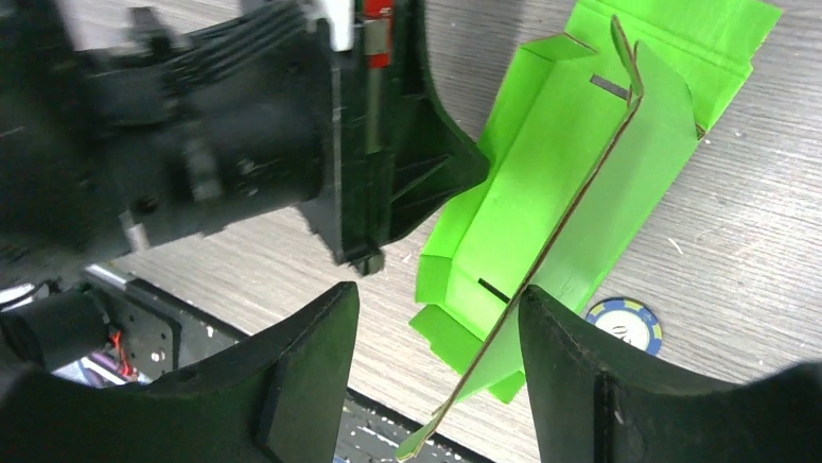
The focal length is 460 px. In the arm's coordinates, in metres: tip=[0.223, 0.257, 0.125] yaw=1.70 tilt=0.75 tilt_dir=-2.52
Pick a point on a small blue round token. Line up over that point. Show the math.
Small blue round token: at (619, 316)
Spot straight below the gripper: (522, 226)
Error right in the image ≈ 0.054 m
Error up in the image ≈ -0.045 m
Image right, in the arm's axes = (cos(yaw), sin(yaw)) = (cos(1.70), sin(1.70)) = (-0.129, 0.992)
Image up, in the arm's axes = (-sin(yaw), cos(yaw)) = (-0.992, -0.129)
Move = error right * image right + error up * image up = 0.054 * (-0.129, 0.992) + (-0.045) * (-0.992, -0.129) = (0.038, 0.059) m
Goal = tip + move = (0.223, 0.257) + (0.038, 0.059) = (0.261, 0.316) m
Length of the move = sqrt(0.038^2 + 0.059^2) = 0.070 m
Lined up to begin with (within 0.02 m)? 0.070 >= 0.02, so no
